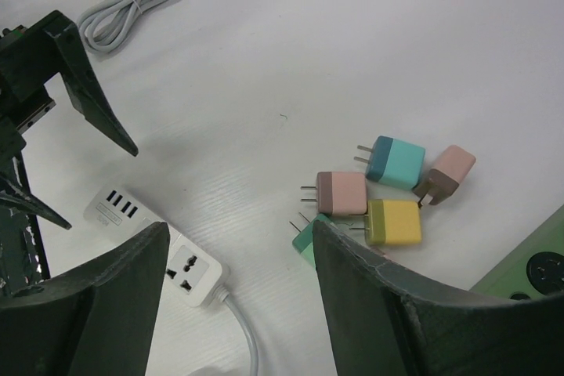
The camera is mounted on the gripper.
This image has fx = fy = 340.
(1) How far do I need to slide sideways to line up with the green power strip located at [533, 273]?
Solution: Right by 23.9 cm.
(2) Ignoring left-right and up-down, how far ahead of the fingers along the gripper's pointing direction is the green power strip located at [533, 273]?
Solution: 3.8 cm.
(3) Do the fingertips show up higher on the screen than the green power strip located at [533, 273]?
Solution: Yes.
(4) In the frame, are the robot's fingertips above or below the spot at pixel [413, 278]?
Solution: Above.
